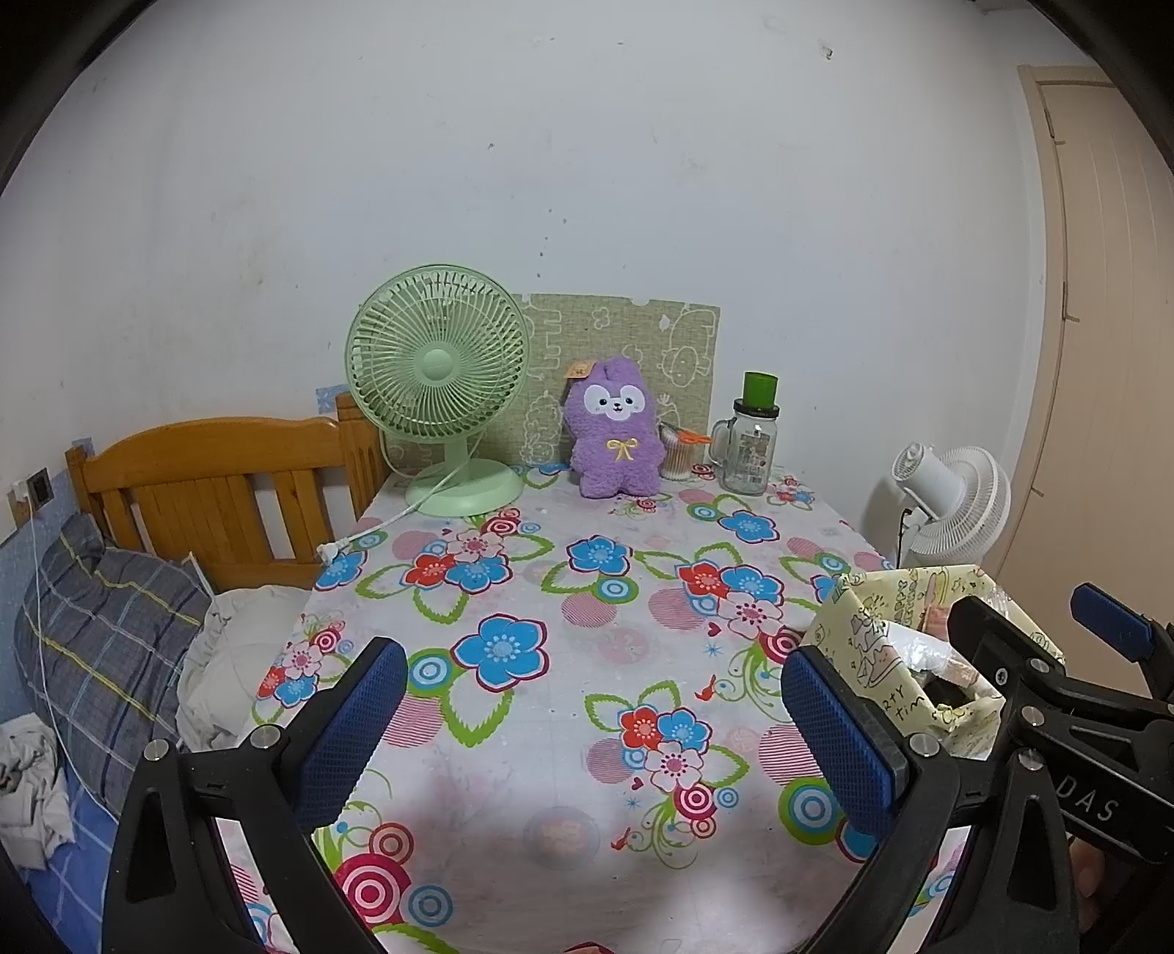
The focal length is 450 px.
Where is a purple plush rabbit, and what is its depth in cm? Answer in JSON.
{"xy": [609, 412], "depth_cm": 64.4}
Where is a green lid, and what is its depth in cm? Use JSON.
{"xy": [760, 385], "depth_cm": 61.9}
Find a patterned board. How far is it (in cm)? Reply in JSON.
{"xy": [670, 339], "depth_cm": 70.5}
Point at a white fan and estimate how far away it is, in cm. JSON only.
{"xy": [960, 488], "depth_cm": 69.1}
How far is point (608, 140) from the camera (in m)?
0.535
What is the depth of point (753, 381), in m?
0.622
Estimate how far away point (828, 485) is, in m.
0.871
